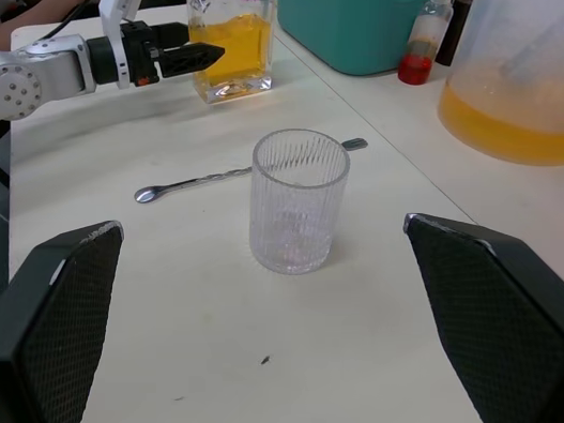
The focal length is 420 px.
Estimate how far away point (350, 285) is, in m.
0.334
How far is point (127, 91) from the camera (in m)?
0.539
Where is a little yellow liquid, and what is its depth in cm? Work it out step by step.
Position in the image: (242, 35)
Endpoints: (227, 22), (239, 96)
Size in the image = √((239 - 227)² + (96 - 22)²) = 75 px
Actual size ≈ 9.2 cm
Distance = focal length × actual size / size in the image = 420 × 9.2 / 75 = 51.5 cm
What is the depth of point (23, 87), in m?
0.399
